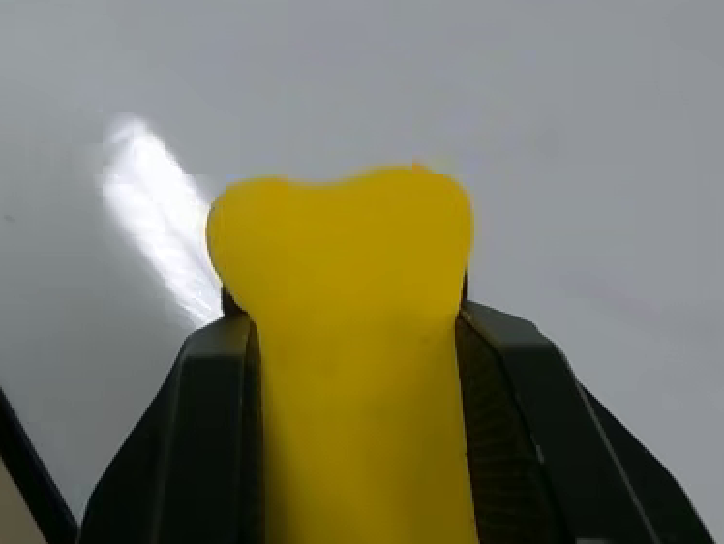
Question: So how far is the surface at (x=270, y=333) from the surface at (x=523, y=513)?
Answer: About 3.8 cm apart.

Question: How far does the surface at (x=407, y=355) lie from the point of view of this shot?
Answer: Depth: 9.4 cm.

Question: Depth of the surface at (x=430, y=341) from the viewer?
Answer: It's roughly 9.5 cm from the lens.

